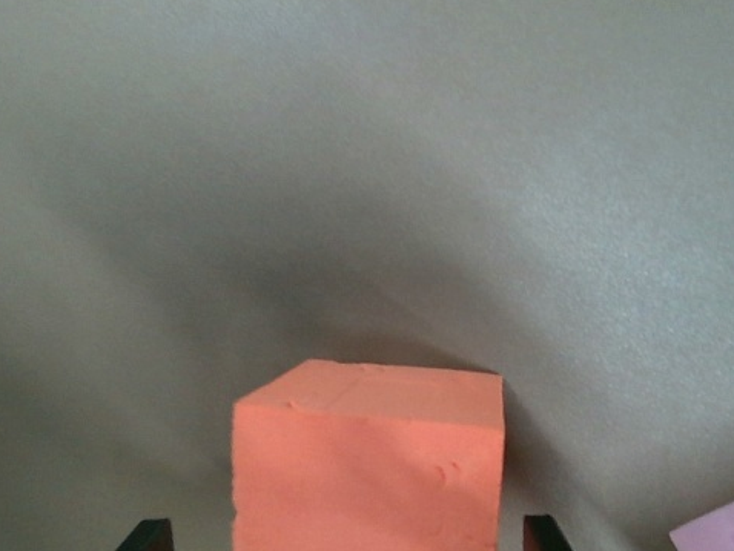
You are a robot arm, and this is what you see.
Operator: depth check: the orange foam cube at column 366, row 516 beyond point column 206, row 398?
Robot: no
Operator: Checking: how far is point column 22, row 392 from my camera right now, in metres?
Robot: 0.213
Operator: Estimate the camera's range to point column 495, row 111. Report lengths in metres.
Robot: 0.177
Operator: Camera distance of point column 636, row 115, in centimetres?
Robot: 16.8
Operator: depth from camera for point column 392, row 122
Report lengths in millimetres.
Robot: 183
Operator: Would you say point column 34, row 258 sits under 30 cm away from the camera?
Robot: yes
